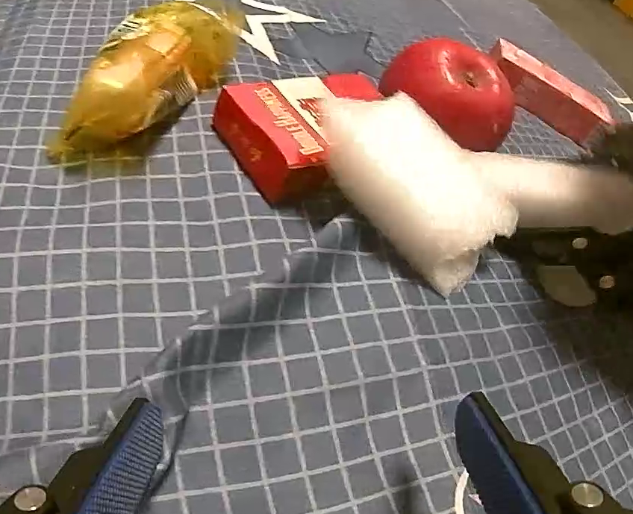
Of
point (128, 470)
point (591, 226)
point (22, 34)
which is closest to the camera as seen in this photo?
point (128, 470)

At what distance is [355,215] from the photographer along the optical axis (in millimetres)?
187

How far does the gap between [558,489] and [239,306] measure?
10.9 centimetres

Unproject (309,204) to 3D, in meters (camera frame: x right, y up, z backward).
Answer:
(-0.003, 0.022, -0.186)

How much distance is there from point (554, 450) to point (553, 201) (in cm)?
10.4

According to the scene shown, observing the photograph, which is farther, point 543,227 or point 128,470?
point 543,227

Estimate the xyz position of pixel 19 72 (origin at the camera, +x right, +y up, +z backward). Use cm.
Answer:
(-15.2, 9.9, -18.7)

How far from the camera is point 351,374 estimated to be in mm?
146

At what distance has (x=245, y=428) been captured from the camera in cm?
12.3

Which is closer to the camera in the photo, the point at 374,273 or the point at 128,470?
the point at 128,470

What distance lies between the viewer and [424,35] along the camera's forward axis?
362 mm

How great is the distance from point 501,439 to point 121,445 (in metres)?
0.08

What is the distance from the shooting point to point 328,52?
0.28m

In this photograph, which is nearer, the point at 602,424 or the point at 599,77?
the point at 602,424

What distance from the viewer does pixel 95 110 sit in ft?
0.51

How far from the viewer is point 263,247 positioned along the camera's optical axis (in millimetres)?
166

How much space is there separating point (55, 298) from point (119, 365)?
0.03 metres

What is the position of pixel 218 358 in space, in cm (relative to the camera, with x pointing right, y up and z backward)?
(-3.0, -3.0, -13.4)

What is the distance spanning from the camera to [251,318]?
146mm

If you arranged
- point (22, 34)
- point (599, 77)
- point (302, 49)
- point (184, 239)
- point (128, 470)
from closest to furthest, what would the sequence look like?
1. point (128, 470)
2. point (184, 239)
3. point (22, 34)
4. point (302, 49)
5. point (599, 77)

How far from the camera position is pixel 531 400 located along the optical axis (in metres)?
0.16

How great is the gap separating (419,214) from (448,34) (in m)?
0.31

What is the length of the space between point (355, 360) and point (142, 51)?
0.15 meters
